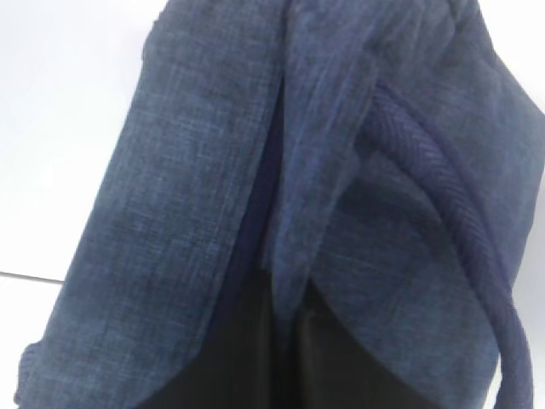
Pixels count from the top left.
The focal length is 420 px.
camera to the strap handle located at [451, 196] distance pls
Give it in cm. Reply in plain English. Relative to the camera, the strap handle located at [451, 196] sits at a depth of 12.2 cm.
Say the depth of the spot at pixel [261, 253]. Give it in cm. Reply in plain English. The distance between the lens and the spot at pixel [261, 253] is 11.6 cm.
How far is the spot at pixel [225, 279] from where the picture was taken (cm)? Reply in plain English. In camera coordinates, the spot at pixel [225, 279] has a depth of 11.5 cm.
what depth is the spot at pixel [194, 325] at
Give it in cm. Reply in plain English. The spot at pixel [194, 325] is at a depth of 11.3 cm.
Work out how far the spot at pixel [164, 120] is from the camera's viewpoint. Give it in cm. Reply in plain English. The spot at pixel [164, 120] has a depth from the camera of 11.7 cm.
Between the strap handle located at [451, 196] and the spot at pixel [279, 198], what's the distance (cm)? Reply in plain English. The strap handle located at [451, 196] and the spot at pixel [279, 198] sit about 5.0 cm from each other.
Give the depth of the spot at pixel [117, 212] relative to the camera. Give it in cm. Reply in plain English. From the viewpoint of this photo, the spot at pixel [117, 212] is 11.5 cm away.
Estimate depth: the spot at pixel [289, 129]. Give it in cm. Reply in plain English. The estimated depth of the spot at pixel [289, 129] from the camera is 11.3 cm.
